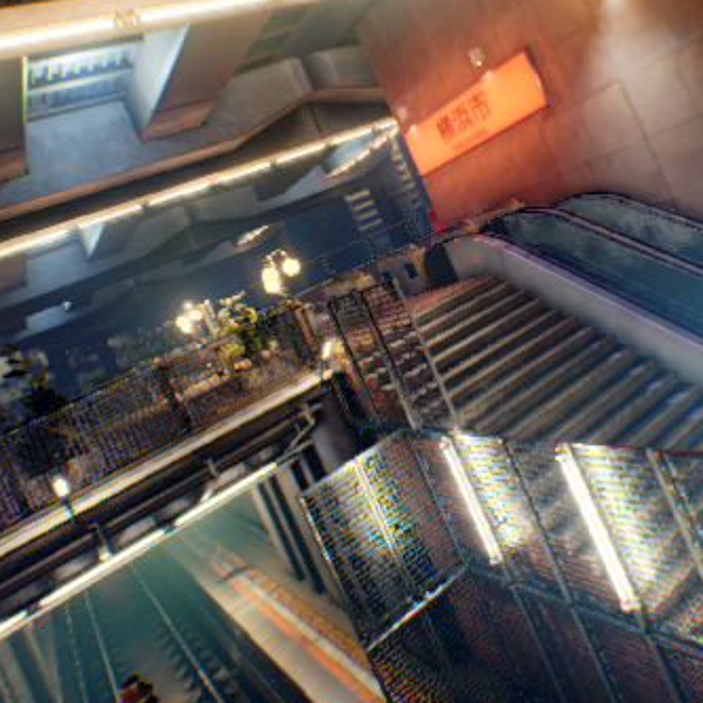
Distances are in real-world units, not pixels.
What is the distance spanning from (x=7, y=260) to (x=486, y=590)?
2755 cm

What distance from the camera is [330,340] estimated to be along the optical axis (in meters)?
11.9

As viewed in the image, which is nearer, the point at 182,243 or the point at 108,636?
the point at 108,636

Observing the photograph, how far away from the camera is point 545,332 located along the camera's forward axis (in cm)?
1257

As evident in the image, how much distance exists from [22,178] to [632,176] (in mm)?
16870

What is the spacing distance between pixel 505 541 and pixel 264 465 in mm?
5961

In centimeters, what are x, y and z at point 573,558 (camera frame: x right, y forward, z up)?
(297, 930, -263)

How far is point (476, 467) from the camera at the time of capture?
32.4 ft

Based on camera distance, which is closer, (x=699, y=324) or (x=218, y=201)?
(x=699, y=324)

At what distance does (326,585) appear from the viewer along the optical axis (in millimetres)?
18814

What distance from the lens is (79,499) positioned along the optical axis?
37.6 ft

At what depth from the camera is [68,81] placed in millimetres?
17986

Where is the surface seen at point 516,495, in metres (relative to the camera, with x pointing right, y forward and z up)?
(2.38, 9.93, -1.95)

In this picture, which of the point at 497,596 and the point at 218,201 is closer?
the point at 497,596

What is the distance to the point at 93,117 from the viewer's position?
2067 centimetres

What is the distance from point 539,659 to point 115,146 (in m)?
17.9

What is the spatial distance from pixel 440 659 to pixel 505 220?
9559mm

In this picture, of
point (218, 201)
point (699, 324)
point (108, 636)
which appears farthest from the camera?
point (218, 201)

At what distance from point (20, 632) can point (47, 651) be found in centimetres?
543

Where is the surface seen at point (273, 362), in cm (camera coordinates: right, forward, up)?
(-135, 1262, -8)

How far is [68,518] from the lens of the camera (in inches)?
455

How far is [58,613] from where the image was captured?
104 ft

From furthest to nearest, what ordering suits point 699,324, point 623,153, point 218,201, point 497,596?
point 218,201
point 623,153
point 699,324
point 497,596
